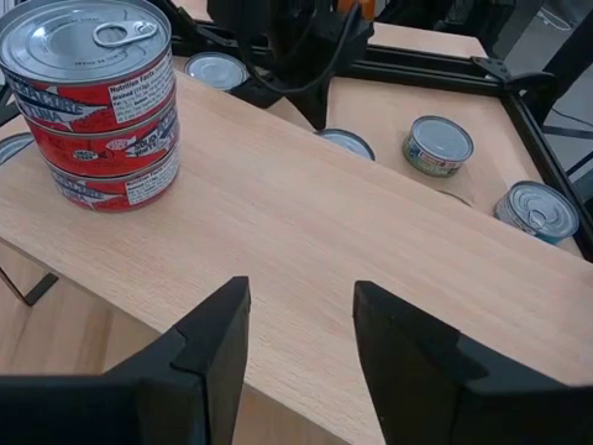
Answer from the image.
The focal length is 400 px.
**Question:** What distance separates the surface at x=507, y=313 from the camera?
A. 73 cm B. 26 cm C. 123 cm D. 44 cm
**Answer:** B

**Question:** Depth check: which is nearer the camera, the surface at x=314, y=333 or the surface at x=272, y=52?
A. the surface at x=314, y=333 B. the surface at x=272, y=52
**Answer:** A

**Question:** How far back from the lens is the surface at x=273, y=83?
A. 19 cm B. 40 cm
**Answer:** B

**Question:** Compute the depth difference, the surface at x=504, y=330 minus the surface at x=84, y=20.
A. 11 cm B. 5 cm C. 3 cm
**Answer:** B

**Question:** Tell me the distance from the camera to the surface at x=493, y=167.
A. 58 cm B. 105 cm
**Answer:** A

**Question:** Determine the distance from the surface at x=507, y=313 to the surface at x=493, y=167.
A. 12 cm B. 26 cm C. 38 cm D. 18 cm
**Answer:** C

